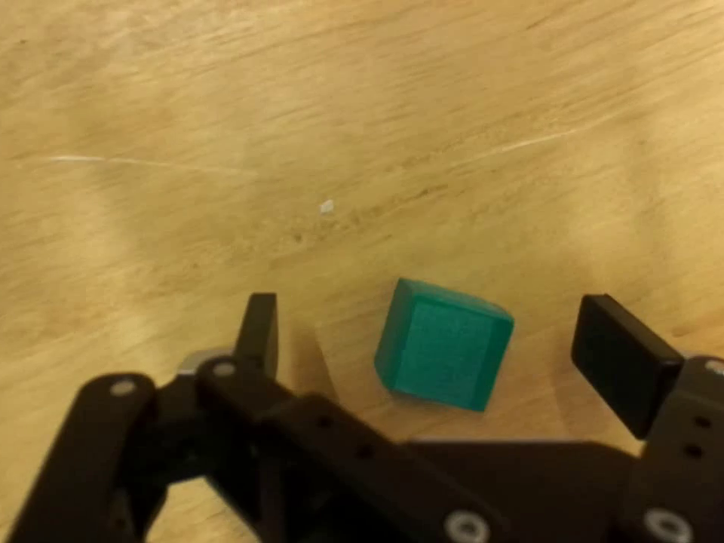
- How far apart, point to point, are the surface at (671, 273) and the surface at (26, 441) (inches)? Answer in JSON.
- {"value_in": 9.4}
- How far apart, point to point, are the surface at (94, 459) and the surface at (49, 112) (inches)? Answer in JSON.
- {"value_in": 5.4}
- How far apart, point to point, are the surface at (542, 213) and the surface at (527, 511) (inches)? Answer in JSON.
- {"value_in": 5.3}
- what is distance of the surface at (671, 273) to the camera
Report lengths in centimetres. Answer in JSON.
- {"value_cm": 20.8}
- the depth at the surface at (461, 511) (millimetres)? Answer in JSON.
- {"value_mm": 71}
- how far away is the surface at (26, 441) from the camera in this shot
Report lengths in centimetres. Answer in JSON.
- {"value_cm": 18.7}
